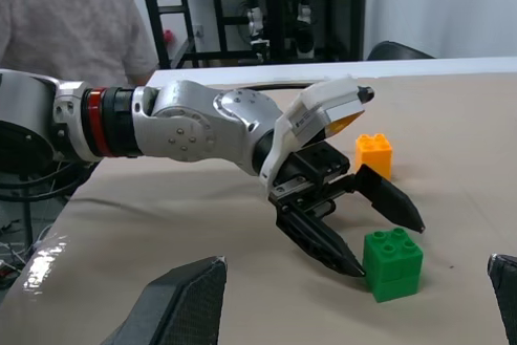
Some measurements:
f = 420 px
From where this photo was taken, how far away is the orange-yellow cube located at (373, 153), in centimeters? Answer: about 39.7 cm
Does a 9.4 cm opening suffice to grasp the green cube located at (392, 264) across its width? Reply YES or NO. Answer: YES
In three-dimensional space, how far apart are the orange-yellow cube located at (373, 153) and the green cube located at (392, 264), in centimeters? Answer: about 15.6 cm
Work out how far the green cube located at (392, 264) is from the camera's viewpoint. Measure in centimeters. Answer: about 27.1 cm
